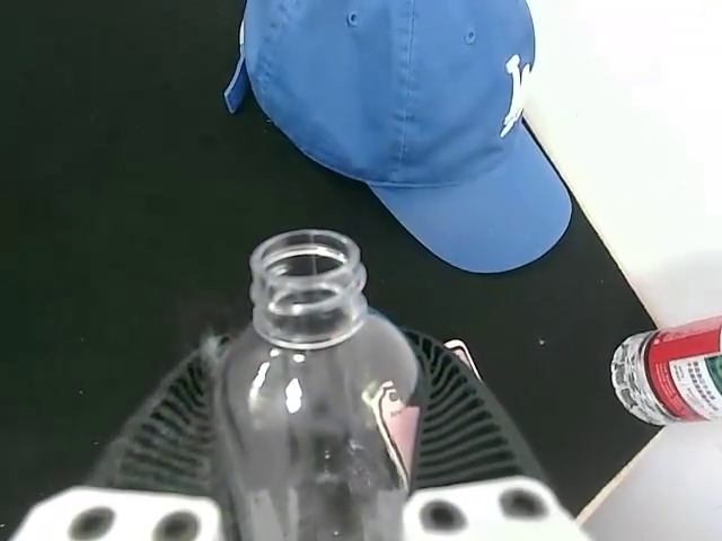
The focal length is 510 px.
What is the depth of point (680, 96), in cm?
32.8
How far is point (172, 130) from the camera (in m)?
0.300
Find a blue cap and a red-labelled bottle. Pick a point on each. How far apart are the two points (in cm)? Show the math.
Blue cap: pixel (406, 113), depth ~ 27.6 cm
Red-labelled bottle: pixel (671, 373), depth ~ 30.3 cm
Offset across the image ~ 21.6 cm
Depth offset = 30.3 - 27.6 = 2.7 cm
Total distance = sqrt(offset across the image**2 + depth offset**2) = sqrt(21.6**2 + 2.7**2) = 21.8 cm
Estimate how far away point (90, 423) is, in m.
0.246
